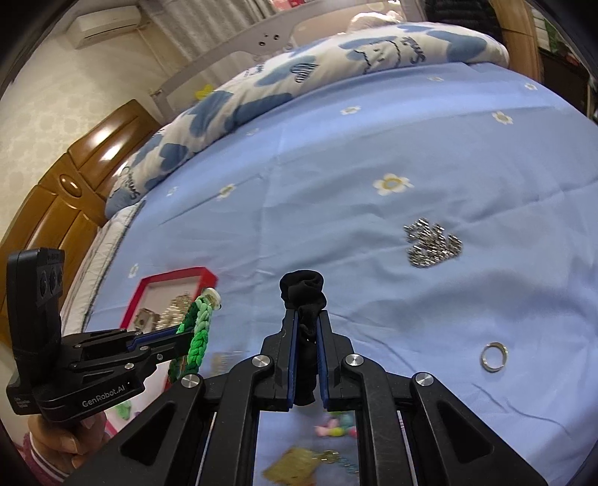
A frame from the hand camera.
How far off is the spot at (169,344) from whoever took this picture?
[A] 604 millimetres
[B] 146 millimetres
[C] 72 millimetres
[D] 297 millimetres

[B]

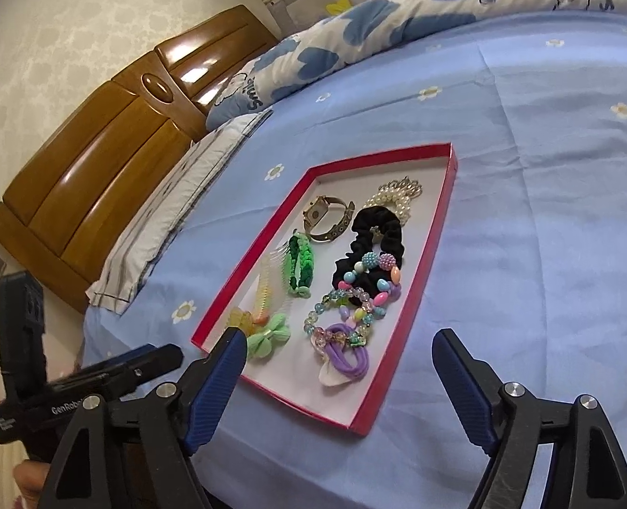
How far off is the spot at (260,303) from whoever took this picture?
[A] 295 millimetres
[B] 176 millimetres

[A]

